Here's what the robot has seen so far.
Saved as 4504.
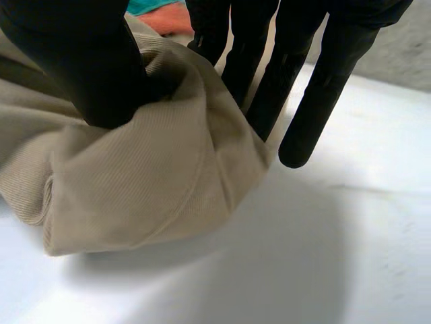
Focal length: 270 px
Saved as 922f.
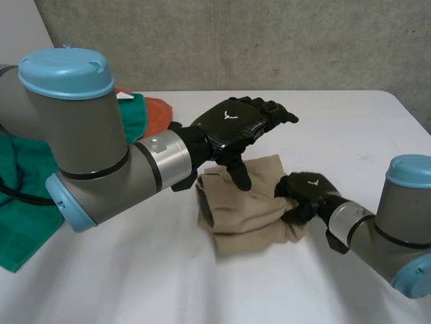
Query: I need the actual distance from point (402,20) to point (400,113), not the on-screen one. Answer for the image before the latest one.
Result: Close to 304 millimeters.
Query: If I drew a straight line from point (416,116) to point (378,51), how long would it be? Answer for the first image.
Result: Around 298 millimeters, point to point.
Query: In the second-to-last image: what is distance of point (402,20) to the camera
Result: 505 millimeters or so.
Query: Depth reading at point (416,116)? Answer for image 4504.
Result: The depth is 319 millimeters.
